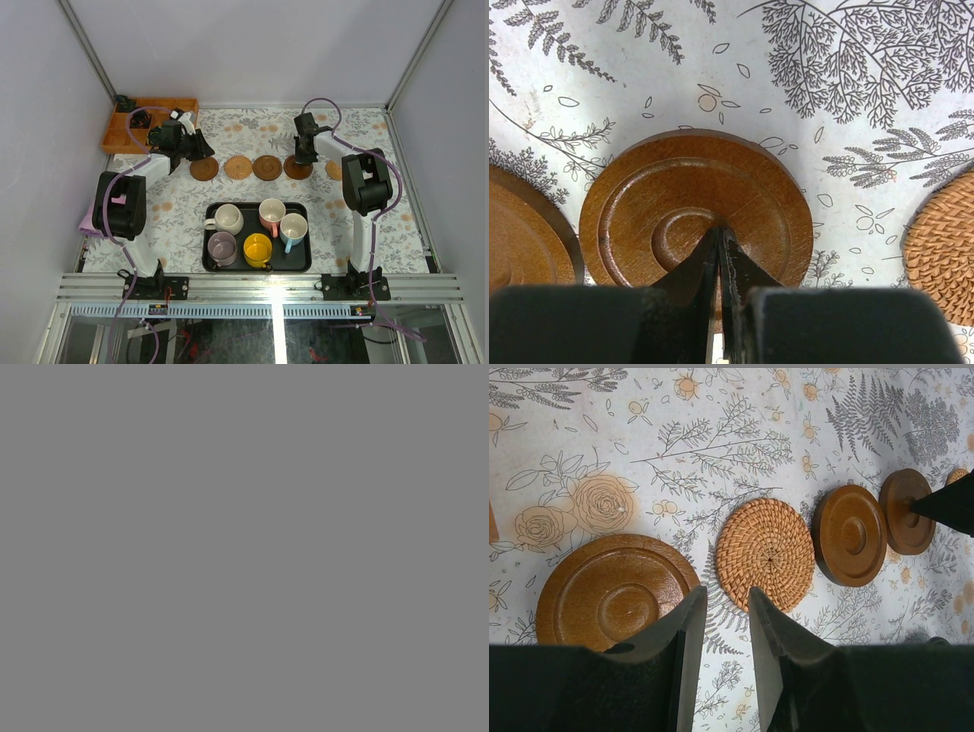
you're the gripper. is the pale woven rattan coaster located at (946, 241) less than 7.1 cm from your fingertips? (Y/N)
N
